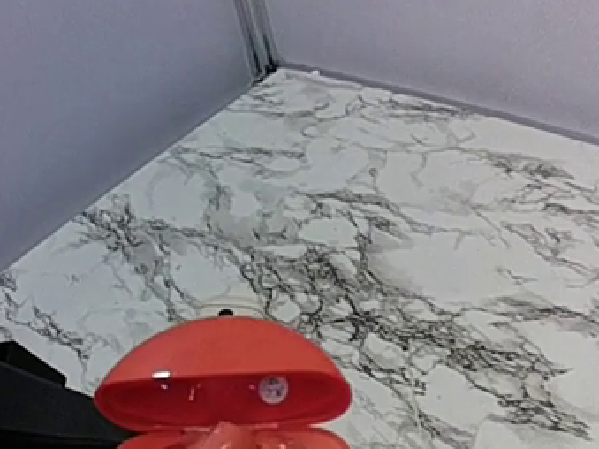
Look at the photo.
Which has the lower depth value, the charging case at (x=221, y=396) or the surface at (x=488, y=129)?
A) the surface at (x=488, y=129) B) the charging case at (x=221, y=396)
B
What is the depth value of the surface at (x=142, y=366)?
A) 10.4 cm B) 21.5 cm C) 5.1 cm
A
camera to the surface at (x=85, y=372) distance pls
A) 47.3 cm B) 68.3 cm C) 32.7 cm
A
30 cm — is the surface at (x=25, y=363) closer than that to the camera?
A) No B) Yes
B
What distance is the surface at (x=168, y=363) from the camera at?
A) 1.1 cm B) 10.4 cm C) 2.3 cm D) 4.9 cm
B
